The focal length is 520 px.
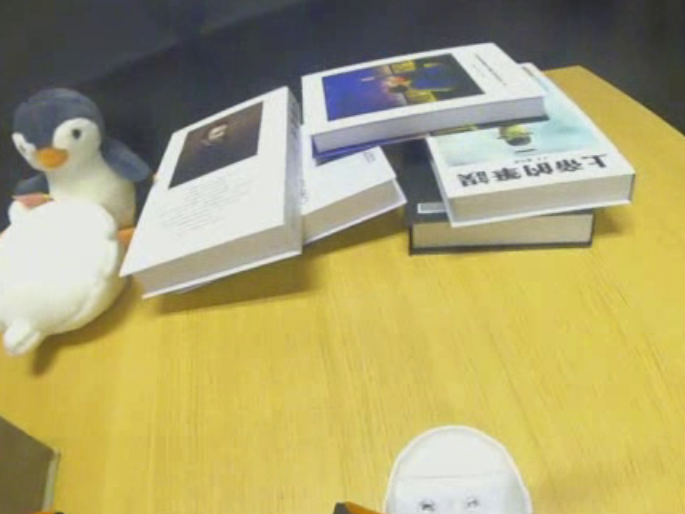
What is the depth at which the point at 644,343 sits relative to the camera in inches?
13.83

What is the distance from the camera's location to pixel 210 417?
384 millimetres

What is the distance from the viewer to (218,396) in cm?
39.8

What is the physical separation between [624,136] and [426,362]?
408 mm

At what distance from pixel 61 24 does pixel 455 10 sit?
0.551 m

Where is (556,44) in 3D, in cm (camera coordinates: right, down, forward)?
(35.2, -37.4, 70.4)

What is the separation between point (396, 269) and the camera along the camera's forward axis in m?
0.464

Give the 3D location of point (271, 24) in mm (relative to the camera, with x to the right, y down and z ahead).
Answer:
(-75, -368, 658)

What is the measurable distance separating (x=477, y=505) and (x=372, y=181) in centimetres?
31.6

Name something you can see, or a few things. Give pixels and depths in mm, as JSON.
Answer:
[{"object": "wooden table", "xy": [599, 391], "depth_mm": 332}, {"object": "white shoe", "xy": [458, 500], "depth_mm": 251}, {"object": "penguin plush toy", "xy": [92, 178], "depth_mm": 538}]

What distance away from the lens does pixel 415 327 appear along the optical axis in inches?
16.25

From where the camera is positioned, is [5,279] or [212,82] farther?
[212,82]

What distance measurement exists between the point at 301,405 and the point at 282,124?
337mm

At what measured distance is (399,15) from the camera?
0.668m

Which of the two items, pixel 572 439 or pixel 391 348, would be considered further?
pixel 391 348

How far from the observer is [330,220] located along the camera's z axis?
0.477m

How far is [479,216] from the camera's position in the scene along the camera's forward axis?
1.415ft

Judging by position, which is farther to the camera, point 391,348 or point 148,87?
point 148,87
